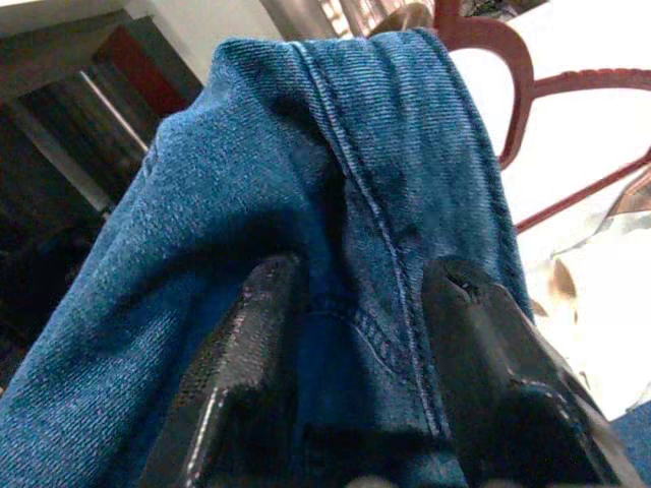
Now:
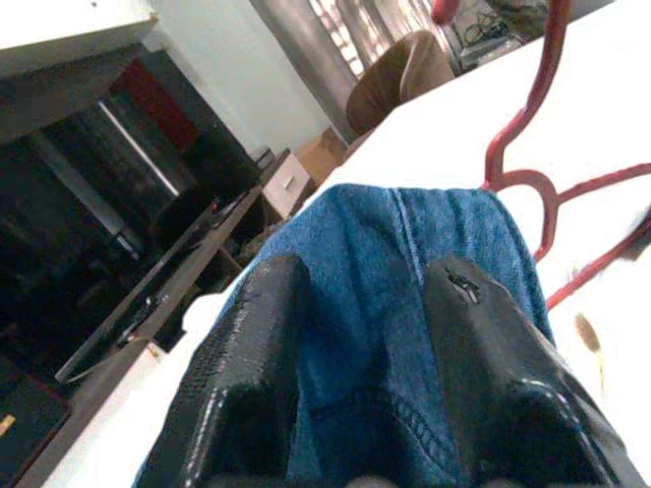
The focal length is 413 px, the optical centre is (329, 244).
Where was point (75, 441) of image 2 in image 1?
hidden
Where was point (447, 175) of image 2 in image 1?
hidden
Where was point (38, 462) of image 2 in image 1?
hidden
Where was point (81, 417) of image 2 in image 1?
hidden
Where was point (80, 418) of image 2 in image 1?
hidden
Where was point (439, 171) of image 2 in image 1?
hidden
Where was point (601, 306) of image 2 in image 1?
[580, 257]
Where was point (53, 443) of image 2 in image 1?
hidden
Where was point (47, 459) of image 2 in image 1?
hidden
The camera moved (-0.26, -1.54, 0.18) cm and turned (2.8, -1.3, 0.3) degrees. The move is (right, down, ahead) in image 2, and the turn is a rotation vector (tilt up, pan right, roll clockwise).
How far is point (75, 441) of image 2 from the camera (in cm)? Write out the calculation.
Same point in image 1: hidden, so can't triangulate
Depth by eye ≈ 110.9 cm
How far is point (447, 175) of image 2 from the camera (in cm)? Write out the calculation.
Same point in image 1: hidden, so can't triangulate
Depth by eye ≈ 54.5 cm
